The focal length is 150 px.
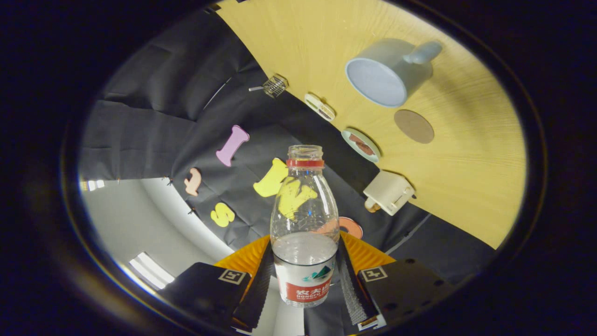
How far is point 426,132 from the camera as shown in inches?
7.85

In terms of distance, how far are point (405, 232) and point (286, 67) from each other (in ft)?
4.04

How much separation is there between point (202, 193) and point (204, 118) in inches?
27.51

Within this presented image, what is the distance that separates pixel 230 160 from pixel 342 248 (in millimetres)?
1006

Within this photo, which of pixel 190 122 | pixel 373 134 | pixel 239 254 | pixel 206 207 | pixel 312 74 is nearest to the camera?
pixel 239 254

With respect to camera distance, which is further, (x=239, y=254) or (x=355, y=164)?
(x=355, y=164)

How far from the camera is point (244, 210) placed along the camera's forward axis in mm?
1023

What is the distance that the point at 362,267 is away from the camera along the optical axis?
72 mm

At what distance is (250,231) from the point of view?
105.6 centimetres

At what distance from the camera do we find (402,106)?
0.661 feet

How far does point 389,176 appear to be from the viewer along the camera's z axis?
559 mm

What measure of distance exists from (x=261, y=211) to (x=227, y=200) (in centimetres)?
29.3

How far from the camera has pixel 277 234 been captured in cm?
10.3

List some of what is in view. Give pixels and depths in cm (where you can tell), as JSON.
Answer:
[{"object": "round brown coaster", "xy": [413, 126], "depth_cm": 22.4}, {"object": "clear bottle", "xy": [305, 223]}, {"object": "wooden desk", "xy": [467, 187]}, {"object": "pale blue cup", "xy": [387, 72]}]

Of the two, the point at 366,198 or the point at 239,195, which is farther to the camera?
the point at 239,195

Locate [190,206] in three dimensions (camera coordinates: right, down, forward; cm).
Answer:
(-107.1, 35.0, 113.9)

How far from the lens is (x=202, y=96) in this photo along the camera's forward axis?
79.1cm

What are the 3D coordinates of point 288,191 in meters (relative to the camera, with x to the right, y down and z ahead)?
(-0.010, 0.014, 0.107)
